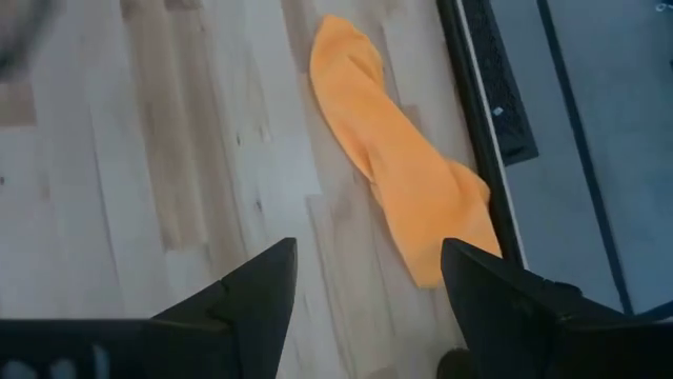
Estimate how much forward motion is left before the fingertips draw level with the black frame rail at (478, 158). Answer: Something like 358 mm.
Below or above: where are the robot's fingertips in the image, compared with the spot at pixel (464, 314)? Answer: In the image, the robot's fingertips are above the spot at pixel (464, 314).
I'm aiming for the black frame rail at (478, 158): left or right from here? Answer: Right, judging by the image.
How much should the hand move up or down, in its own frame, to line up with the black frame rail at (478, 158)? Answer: It's 65 mm down.
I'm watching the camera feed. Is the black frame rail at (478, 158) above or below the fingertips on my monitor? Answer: The black frame rail at (478, 158) appears above the fingertips in the picture.
